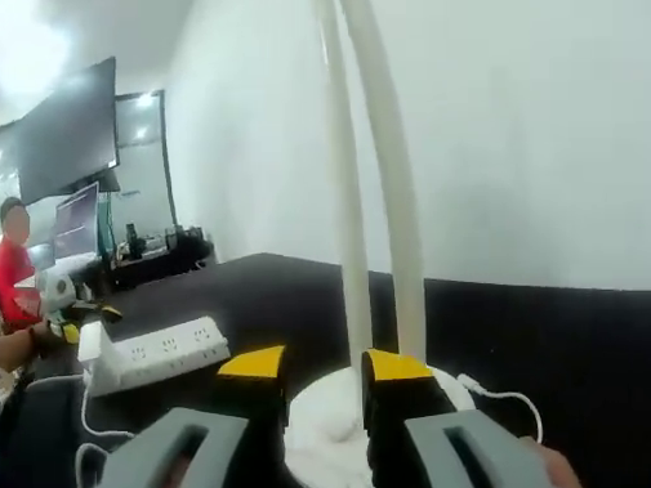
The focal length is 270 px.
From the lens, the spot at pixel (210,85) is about 1.081 m away.
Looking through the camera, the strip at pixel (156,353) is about 0.261 m away.
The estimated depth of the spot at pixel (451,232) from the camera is 0.412 m.
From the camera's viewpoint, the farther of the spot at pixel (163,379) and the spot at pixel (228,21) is the spot at pixel (228,21).
